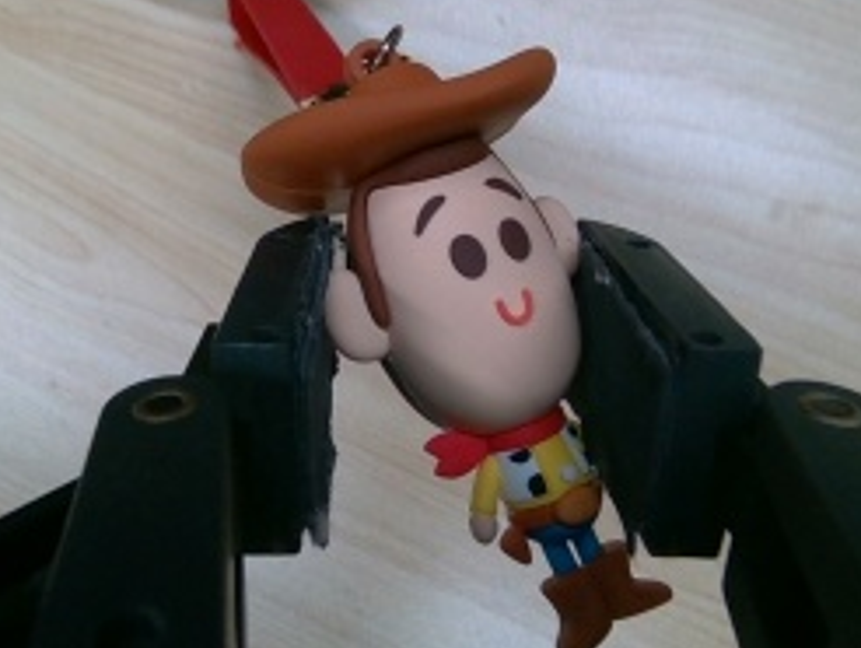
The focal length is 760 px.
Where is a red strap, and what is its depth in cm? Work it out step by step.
Position in the image: (281, 33)
Opposite edges: (255, 55), (308, 15)
Span in pixels = √((308 - 255)² + (55 - 15)²) = 66 px
Physical span ≈ 2.1 cm
Depth = focal length × physical span / span in pixels = 760 × 2.1 / 66 = 24.2 cm
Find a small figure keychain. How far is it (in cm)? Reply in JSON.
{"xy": [449, 302], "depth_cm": 9.0}
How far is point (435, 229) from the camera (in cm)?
9.2
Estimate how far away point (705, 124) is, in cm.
23.7
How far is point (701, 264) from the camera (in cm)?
23.5
